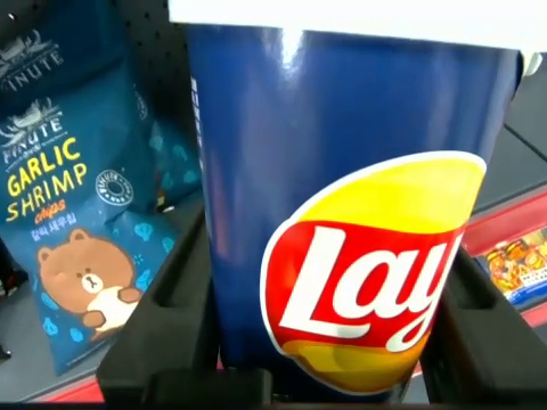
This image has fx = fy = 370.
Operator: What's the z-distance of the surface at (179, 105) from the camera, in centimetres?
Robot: 49.9 cm
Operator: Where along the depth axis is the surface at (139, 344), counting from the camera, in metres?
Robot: 0.060 m
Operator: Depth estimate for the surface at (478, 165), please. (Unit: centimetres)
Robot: 4.9 cm
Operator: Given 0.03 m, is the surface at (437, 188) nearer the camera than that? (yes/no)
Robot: no
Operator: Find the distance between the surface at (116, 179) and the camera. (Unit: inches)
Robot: 12.8 in
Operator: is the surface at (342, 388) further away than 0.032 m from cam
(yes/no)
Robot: yes
